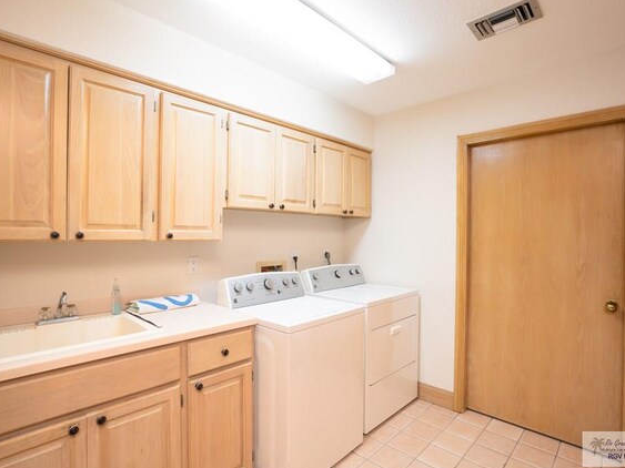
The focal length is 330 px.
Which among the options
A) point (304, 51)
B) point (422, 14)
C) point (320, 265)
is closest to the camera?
point (422, 14)

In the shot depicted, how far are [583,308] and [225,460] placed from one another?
234 cm

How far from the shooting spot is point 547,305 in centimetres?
230

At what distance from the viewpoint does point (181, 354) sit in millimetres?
1498

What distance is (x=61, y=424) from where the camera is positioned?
3.87ft

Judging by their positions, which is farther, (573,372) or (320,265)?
(320,265)

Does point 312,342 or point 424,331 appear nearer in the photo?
point 312,342

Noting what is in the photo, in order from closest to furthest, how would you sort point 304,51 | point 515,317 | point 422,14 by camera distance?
point 422,14, point 304,51, point 515,317

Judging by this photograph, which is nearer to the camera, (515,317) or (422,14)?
(422,14)

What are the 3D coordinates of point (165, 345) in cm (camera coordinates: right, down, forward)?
(-64, 49, 145)

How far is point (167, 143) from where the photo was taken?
5.79 feet

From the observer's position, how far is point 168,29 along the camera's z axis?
1753 mm

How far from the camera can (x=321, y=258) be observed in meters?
3.11

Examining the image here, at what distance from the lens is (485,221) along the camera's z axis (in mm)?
2578

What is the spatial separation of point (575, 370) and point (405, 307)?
1.13m

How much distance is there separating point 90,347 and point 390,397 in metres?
2.00

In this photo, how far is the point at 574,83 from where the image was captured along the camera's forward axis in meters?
2.14

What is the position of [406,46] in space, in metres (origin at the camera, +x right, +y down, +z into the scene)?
(0.55, -1.10, 1.95)

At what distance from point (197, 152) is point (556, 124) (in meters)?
2.30

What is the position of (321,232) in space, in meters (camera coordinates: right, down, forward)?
(0.08, -0.02, 3.12)

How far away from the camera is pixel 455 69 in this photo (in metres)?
2.23

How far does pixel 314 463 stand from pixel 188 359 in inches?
37.2

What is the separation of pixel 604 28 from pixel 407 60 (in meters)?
1.01
